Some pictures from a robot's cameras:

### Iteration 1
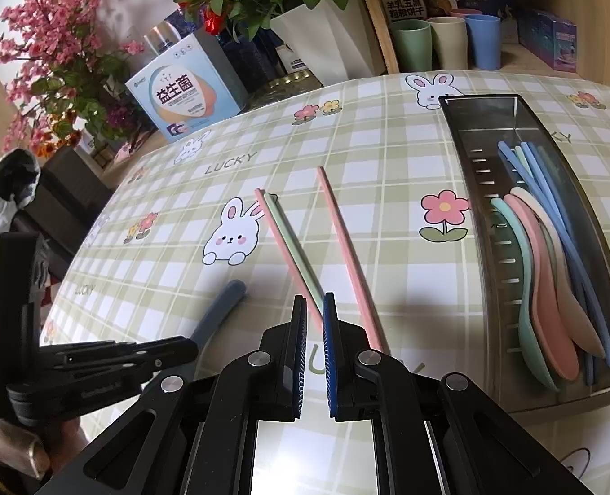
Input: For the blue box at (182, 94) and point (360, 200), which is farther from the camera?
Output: The blue box at (182, 94).
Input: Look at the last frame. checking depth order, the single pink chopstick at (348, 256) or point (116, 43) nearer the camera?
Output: The single pink chopstick at (348, 256).
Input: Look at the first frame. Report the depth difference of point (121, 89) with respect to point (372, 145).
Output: About 19.3 inches.

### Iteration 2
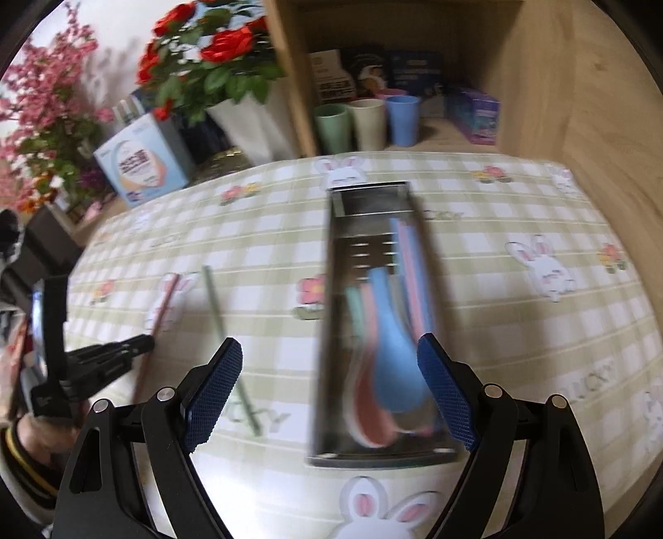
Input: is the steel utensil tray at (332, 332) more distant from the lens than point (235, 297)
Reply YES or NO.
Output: NO.
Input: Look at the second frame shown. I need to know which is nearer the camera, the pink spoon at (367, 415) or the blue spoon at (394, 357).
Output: The pink spoon.
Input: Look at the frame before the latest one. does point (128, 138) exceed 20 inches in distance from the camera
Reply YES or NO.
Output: YES.
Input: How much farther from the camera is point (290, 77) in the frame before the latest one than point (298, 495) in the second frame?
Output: 18.3 inches.
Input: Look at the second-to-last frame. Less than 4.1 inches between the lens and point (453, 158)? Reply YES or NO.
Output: NO.
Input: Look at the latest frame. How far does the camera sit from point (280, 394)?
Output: About 7.9 inches.
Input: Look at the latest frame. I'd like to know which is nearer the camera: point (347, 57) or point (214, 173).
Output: Point (347, 57).
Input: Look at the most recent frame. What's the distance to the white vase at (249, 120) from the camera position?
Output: About 14.9 inches.
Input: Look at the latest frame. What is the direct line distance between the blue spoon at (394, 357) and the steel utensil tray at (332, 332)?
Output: About 2.2 inches.
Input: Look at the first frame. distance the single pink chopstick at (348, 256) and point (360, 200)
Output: About 2.4 inches.
